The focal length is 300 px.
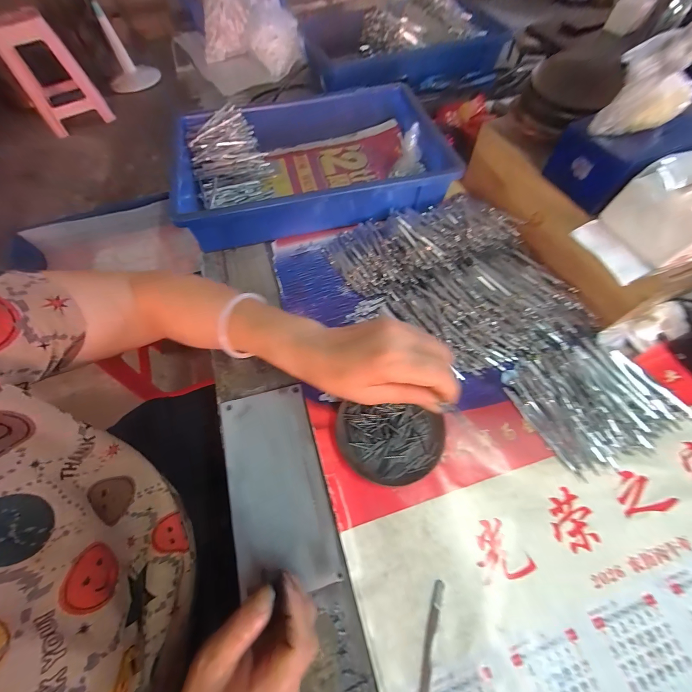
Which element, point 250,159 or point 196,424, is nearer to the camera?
point 250,159

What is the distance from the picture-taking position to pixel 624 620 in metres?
0.26

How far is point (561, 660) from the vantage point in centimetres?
24.7

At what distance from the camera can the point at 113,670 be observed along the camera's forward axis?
225 mm

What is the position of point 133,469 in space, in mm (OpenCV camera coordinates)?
(-217, 126, 304)

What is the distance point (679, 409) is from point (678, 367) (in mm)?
60

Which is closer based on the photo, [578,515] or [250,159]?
[578,515]

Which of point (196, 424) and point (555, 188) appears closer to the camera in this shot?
point (555, 188)

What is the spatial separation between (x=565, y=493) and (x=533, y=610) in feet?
0.36

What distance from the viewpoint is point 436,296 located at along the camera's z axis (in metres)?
0.40

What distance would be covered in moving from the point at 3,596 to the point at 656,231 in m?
0.61

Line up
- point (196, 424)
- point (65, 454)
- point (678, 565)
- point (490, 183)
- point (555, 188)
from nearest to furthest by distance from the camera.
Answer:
1. point (65, 454)
2. point (678, 565)
3. point (555, 188)
4. point (490, 183)
5. point (196, 424)

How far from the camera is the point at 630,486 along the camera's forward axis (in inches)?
12.13

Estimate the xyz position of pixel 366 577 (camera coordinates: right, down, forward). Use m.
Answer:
(0.019, 0.212, 0.272)

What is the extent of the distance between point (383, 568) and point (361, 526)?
0.04 m

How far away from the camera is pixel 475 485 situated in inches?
12.20

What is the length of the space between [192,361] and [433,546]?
1.07 metres

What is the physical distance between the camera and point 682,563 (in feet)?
0.91

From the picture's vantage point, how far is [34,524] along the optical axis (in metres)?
0.22

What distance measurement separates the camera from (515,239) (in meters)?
0.44

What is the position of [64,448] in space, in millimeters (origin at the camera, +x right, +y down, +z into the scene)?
(-229, 84, 242)

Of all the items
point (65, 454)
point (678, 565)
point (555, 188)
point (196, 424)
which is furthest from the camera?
point (196, 424)

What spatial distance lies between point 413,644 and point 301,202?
1.646 ft
